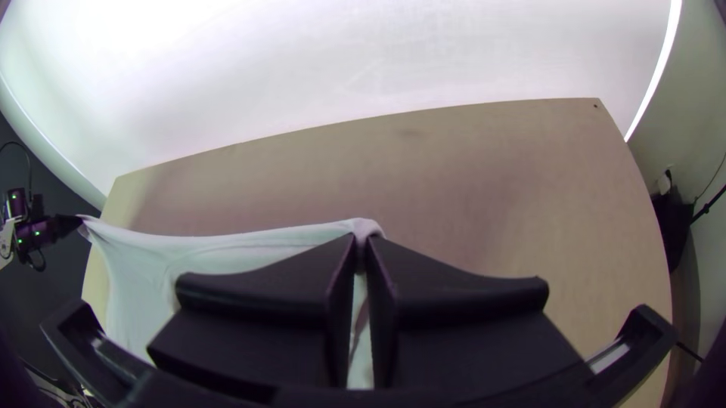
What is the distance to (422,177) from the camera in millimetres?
277

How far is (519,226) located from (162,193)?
1.893ft

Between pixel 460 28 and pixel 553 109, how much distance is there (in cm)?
16.5

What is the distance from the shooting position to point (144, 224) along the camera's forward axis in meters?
0.373

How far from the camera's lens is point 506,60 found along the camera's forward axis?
0.292 m

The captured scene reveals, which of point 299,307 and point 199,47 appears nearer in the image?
point 299,307

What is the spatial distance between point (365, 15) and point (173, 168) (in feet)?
1.522

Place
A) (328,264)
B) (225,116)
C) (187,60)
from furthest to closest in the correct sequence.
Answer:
(225,116), (187,60), (328,264)

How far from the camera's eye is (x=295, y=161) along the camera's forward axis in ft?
1.122

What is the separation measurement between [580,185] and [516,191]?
3.31 inches

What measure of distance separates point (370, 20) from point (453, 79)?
0.459 ft

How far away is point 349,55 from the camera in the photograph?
1.009ft

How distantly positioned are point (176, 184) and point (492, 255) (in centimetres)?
51.2

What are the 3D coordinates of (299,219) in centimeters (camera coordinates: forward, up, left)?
(28.9, -5.4, 7.2)

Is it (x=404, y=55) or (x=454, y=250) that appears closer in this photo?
(x=454, y=250)

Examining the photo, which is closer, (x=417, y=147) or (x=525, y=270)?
(x=525, y=270)

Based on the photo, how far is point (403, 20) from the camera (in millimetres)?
264

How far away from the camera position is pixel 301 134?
36.8cm

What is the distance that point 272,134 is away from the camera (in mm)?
401

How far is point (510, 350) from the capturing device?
0.097 feet

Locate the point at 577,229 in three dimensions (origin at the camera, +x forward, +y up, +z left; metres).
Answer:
(0.190, -0.058, -0.217)

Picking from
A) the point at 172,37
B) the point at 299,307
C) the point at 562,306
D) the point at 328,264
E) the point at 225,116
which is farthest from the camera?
the point at 225,116

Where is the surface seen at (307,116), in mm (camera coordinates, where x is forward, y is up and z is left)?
(387, 85, 83)
